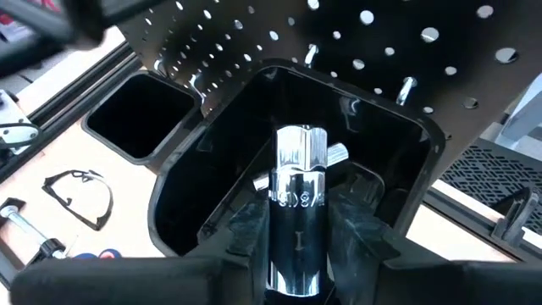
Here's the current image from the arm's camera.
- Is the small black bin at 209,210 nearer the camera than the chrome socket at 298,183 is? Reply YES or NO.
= NO.
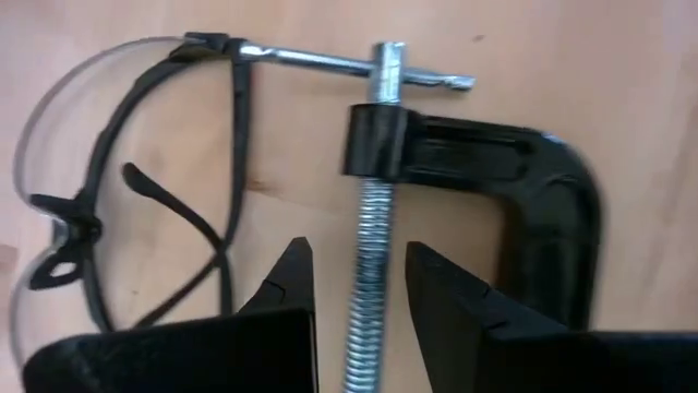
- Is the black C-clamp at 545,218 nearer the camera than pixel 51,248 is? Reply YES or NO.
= YES.
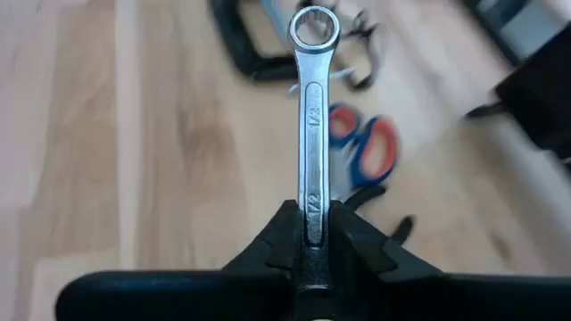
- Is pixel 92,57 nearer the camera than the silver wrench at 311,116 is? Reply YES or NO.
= NO.
